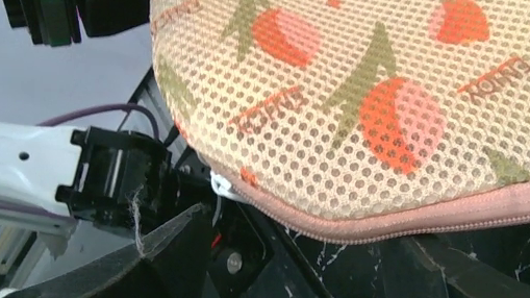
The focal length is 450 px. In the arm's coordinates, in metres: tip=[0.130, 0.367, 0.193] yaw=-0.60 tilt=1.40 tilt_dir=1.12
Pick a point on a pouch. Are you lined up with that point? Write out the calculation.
Pouch: pixel (424, 82)
Spot straight below the gripper: (494, 292)
Gap right in the picture ≈ 0.054 m (measured in the arm's xy plane; from this camera angle, the point appears left of the landing spot)
Gap up in the picture ≈ 0.024 m
Picture right, in the arm's axes = (cos(yaw), sin(yaw)) = (cos(-0.60), sin(-0.60)) = (0.825, -0.565)
Picture up, in the arm's axes = (-sin(yaw), cos(yaw)) = (0.565, 0.825)
Move = gap right · picture right + gap up · picture up = 0.054 · (0.825, -0.565) + 0.024 · (0.565, 0.825) = (0.058, -0.011) m
New position = tip + move = (0.130, 0.367) + (0.058, -0.011) = (0.188, 0.356) m
Distance to move = √(0.058² + (-0.011)²) = 0.059 m
Lined up (within 0.02 m)? 0.059 ≥ 0.02, so no
